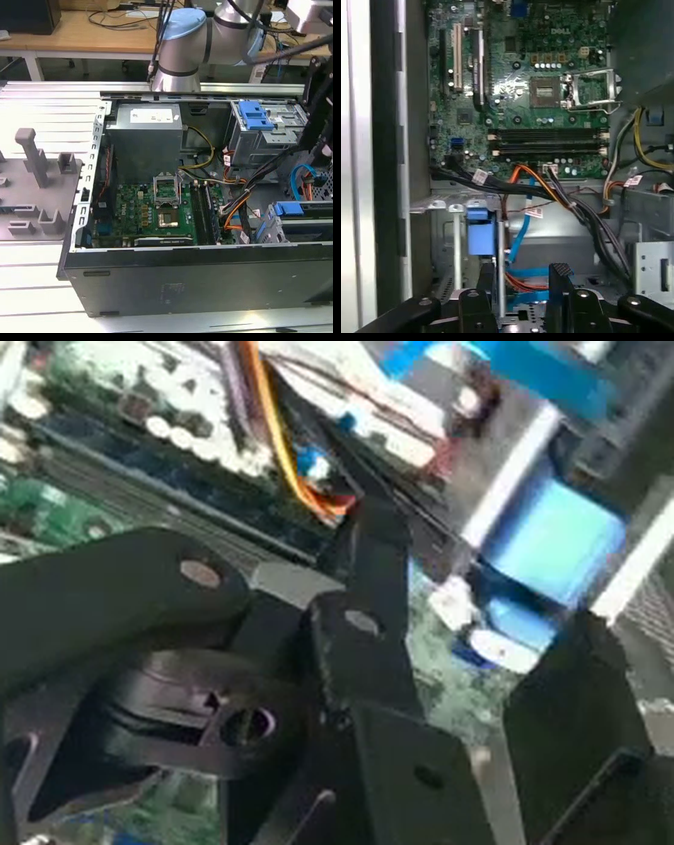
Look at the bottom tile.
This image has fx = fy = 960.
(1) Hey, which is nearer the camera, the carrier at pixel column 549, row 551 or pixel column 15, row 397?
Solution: The carrier at pixel column 549, row 551
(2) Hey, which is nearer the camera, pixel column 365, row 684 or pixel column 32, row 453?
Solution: Pixel column 365, row 684
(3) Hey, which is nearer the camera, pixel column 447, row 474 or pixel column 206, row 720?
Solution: Pixel column 206, row 720
